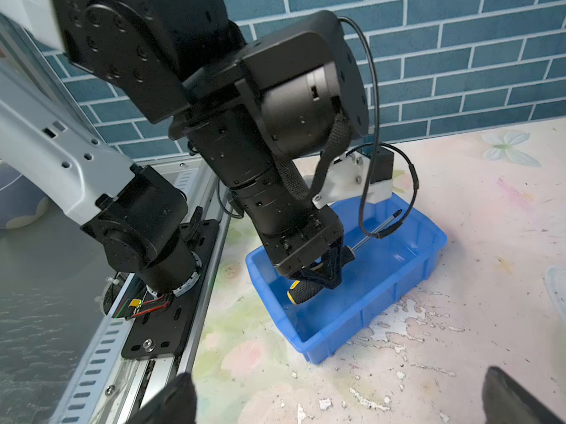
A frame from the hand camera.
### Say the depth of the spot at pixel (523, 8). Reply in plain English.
From where the picture was taken, the spot at pixel (523, 8) is about 416 mm away.

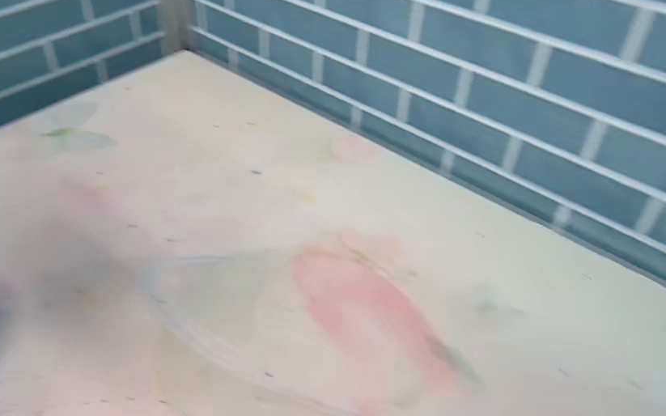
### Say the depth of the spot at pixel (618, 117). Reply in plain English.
From where the picture was taken, the spot at pixel (618, 117) is about 482 mm away.

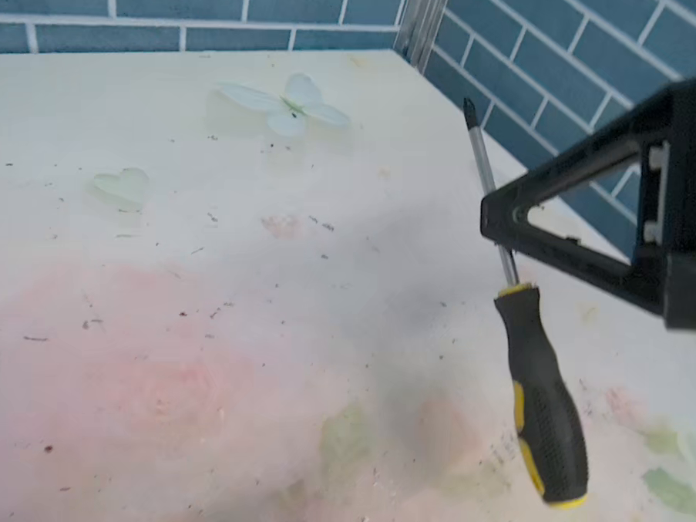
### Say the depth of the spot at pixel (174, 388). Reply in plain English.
From where the picture was taken, the spot at pixel (174, 388) is about 268 mm away.

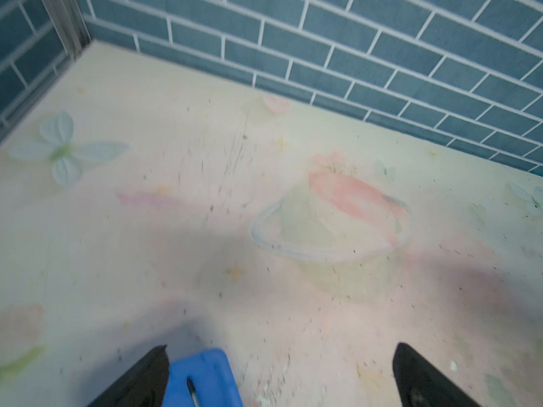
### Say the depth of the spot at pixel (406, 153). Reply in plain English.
From where the picture was taken, the spot at pixel (406, 153) is about 456 mm away.

